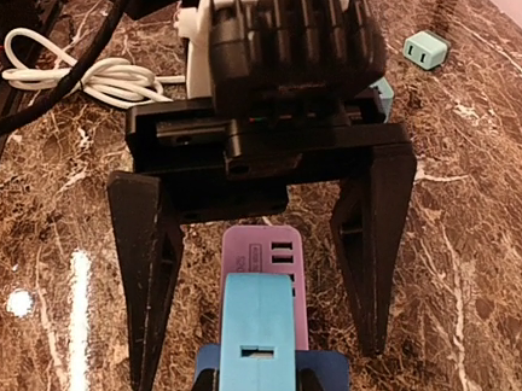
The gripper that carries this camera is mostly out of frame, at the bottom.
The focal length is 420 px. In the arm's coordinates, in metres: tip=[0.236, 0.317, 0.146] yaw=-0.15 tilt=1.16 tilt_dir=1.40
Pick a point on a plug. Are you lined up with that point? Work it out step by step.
Plug: pixel (427, 50)
Where the gripper would land if lowered vertically: (257, 387)
Gap right in the image ≈ 0.195 m
Gap up in the image ≈ 0.361 m
Image right, in the arm's axes = (cos(yaw), sin(yaw)) = (cos(-0.15), sin(-0.15)) = (0.989, -0.149)
Image up, in the arm's axes = (-sin(yaw), cos(yaw)) = (0.149, 0.989)
Move = gap right × image right + gap up × image up = 0.195 × (0.989, -0.149) + 0.361 × (0.149, 0.989) = (0.247, 0.328) m
Goal = tip + move = (0.236, 0.317) + (0.247, 0.328) = (0.483, 0.645) m
Length of the move = √(0.247² + 0.328²) = 0.411 m
Lined up (within 0.02 m)? 0.411 ≥ 0.02, so no
